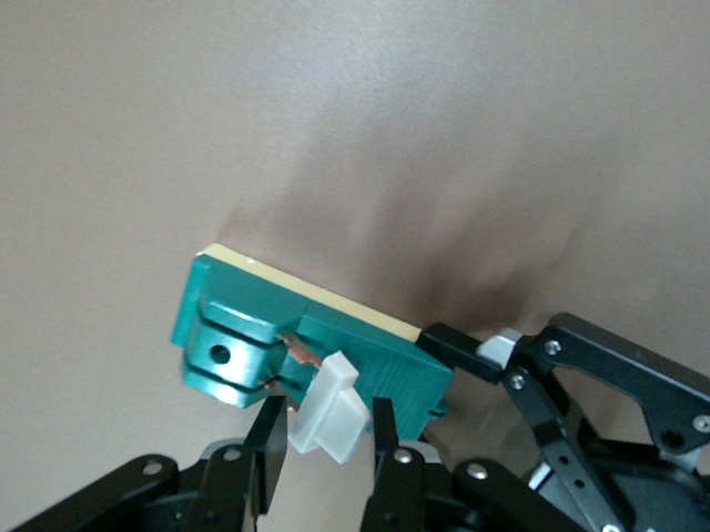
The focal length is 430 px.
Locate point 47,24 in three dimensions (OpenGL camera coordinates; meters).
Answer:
(-0.127, 0.099, -0.174)

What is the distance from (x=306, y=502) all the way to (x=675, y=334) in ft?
0.662

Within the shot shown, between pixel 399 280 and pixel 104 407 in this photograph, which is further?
pixel 104 407

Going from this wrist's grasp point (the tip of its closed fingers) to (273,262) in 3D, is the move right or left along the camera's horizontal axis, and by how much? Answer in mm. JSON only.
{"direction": "left", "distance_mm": 28}

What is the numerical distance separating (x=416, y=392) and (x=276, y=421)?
63mm

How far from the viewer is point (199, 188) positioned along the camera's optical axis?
0.188 m

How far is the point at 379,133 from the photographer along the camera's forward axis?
6.90 inches

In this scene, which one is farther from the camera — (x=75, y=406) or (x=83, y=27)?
(x=75, y=406)

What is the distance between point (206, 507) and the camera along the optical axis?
0.091 meters

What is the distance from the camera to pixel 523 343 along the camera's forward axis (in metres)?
0.164

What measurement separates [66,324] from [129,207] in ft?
0.241

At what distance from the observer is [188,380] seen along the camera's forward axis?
0.164m

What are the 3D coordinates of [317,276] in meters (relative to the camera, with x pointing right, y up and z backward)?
(-0.018, -0.004, -0.196)

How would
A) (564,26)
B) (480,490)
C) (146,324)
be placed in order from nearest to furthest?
(480,490), (564,26), (146,324)

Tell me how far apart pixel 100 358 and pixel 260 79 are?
0.161 meters

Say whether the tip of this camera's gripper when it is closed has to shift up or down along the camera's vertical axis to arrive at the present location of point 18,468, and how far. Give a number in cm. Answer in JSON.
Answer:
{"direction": "down", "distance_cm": 5.6}

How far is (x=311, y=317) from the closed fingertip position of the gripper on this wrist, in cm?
4.1

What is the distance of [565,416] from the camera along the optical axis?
0.157 metres

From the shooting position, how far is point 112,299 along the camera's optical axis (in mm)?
208

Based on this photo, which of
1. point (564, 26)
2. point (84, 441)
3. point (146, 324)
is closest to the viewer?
point (564, 26)

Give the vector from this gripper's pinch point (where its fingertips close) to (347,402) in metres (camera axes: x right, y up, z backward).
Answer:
(0.007, 0.011, 0.009)

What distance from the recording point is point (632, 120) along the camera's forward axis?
0.543ft

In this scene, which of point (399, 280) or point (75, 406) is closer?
point (399, 280)

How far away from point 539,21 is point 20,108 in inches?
8.54

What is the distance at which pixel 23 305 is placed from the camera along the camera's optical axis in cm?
21.3

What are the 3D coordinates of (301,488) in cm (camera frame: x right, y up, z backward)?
(-3.1, -12.0, -23.3)

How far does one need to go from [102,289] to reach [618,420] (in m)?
0.257
